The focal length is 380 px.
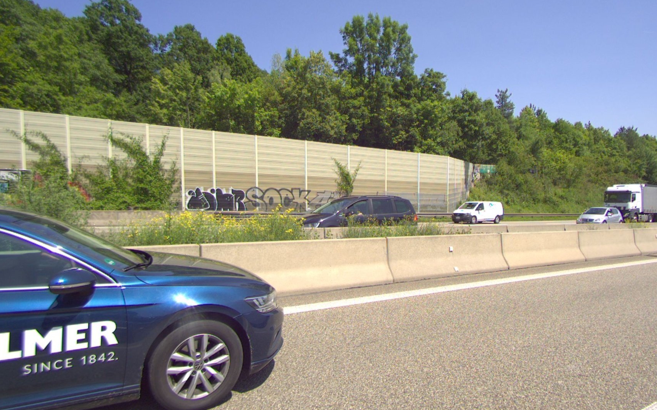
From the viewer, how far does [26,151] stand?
792 inches

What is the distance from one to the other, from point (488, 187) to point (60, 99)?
50.0 m

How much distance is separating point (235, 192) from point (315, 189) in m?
6.43

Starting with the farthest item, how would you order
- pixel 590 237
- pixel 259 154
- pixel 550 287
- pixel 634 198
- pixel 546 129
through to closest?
pixel 546 129 > pixel 634 198 > pixel 259 154 > pixel 590 237 > pixel 550 287

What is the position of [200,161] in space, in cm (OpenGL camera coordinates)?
(-834, 275, -2472)

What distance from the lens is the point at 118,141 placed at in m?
22.3

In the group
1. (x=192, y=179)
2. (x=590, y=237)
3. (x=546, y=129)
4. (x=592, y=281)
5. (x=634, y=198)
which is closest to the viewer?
(x=592, y=281)

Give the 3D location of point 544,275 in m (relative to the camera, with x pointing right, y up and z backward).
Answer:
(4.54, -1.43, -7.99)

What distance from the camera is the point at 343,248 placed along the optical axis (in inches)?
269

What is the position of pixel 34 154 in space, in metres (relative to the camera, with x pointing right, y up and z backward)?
(-15.85, 2.64, -20.32)

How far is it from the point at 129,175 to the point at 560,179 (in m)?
70.1

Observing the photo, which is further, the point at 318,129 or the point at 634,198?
the point at 634,198

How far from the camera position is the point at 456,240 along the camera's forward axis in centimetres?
839

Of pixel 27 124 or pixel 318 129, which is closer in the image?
pixel 27 124

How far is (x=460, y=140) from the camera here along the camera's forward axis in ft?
148

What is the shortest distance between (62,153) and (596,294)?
2448 centimetres

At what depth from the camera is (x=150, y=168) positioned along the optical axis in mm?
23227

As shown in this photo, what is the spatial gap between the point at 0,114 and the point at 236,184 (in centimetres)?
1292

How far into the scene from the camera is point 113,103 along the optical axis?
31.2 metres

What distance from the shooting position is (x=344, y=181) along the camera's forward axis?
1219 inches

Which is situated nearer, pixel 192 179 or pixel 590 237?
pixel 590 237

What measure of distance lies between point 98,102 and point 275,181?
18413 millimetres

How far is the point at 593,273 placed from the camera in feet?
27.6
